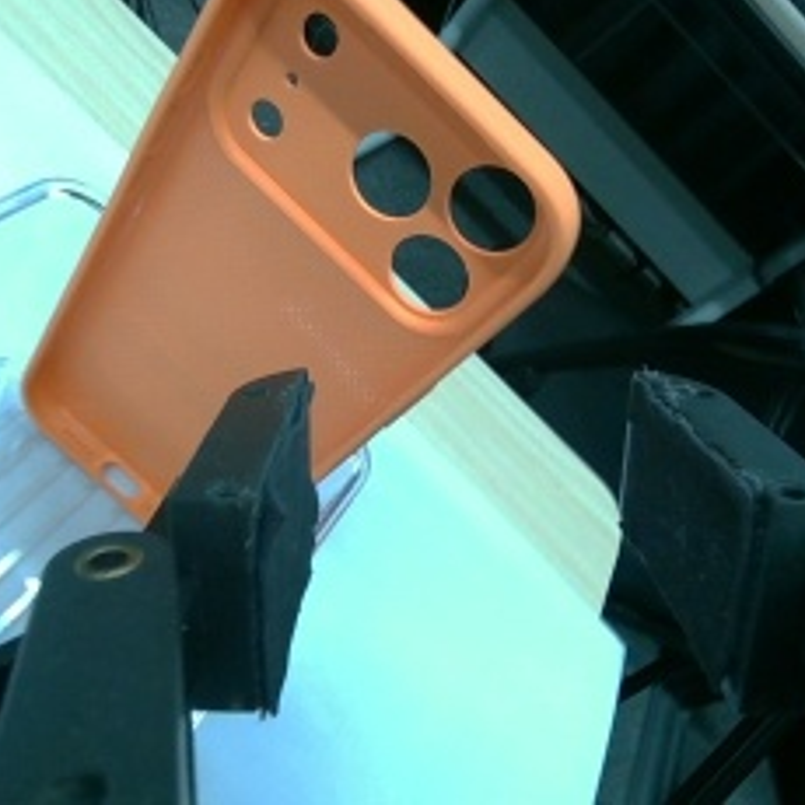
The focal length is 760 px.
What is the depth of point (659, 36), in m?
1.506
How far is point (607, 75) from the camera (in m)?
1.572
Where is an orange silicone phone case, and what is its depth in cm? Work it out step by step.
Pixel: (239, 288)
Edge pixels: (142, 137), (409, 404)
Apparent size = √((409 − 142)² + (404 − 137)²) = 378 px
Actual size ≈ 7.3 cm
Depth = focal length × actual size / apparent size = 760 × 7.3 / 378 = 14.7 cm
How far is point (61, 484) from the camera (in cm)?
21.2
